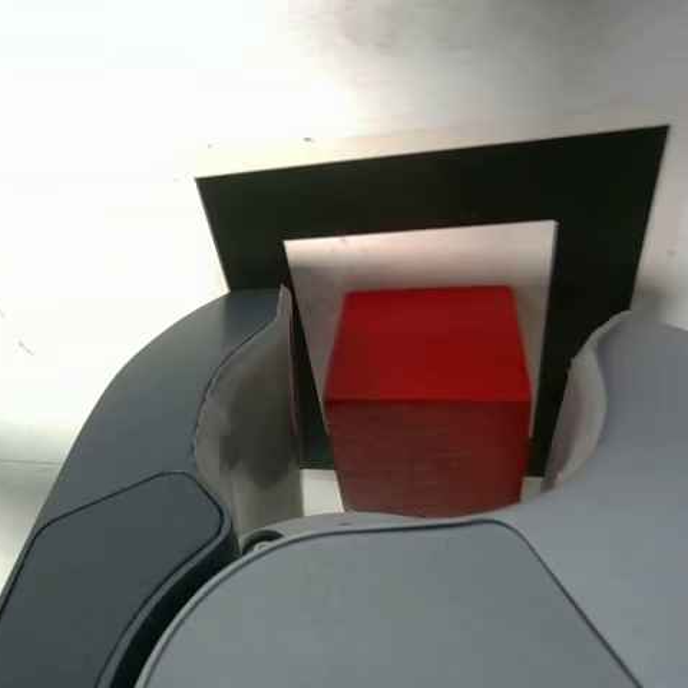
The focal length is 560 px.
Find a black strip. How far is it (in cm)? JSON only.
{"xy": [592, 182], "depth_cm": 11.4}
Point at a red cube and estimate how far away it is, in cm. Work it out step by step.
Position in the image: (426, 380)
Edges: (325, 408), (529, 398)
Size in the image = √((529 − 325)² + (408 − 398)²) = 204 px
Real size ≈ 3.9 cm
Depth = focal length × real size / size in the image = 560 × 3.9 / 204 = 10.7 cm
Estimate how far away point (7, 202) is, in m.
0.147
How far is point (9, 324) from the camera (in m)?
0.178
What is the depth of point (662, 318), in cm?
13.0
